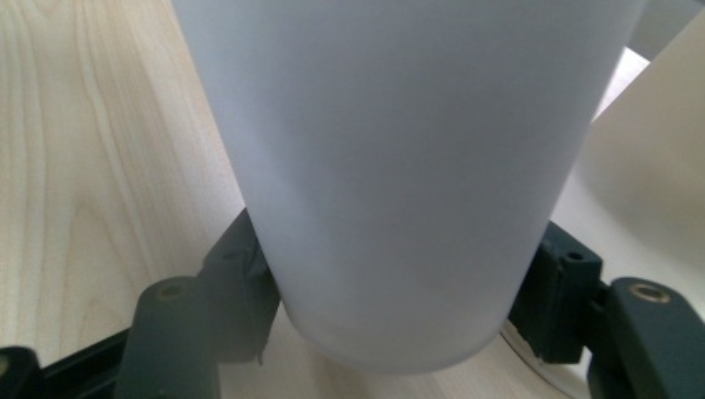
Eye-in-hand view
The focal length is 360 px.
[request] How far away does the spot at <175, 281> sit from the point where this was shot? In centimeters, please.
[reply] 7 centimeters
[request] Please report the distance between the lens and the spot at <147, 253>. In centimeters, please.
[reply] 13 centimeters
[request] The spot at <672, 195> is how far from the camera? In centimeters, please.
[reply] 17 centimeters
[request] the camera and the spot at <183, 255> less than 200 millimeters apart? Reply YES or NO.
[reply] YES
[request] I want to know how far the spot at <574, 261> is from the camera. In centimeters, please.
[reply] 7 centimeters
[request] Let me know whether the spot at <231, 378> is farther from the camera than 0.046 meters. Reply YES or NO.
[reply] YES
